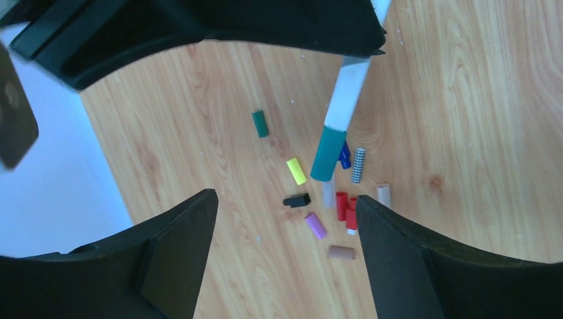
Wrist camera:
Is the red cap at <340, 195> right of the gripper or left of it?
Right.
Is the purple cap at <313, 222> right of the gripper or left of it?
Right.
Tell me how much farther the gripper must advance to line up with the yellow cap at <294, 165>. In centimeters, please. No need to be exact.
12 cm.
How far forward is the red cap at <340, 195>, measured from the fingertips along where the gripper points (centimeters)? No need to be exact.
9 cm.
